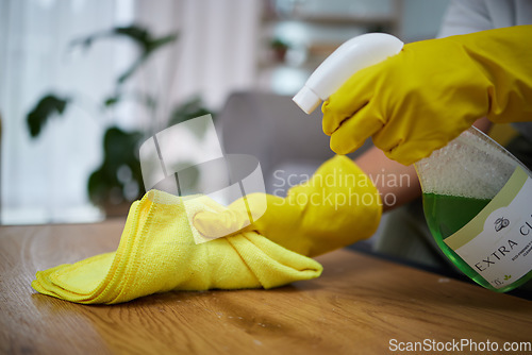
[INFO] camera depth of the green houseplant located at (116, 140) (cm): 187
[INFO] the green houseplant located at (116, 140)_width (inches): 20
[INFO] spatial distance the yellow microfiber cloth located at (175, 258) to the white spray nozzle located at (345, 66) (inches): 9
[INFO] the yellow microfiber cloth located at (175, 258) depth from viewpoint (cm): 68
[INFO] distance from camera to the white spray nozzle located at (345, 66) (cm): 65
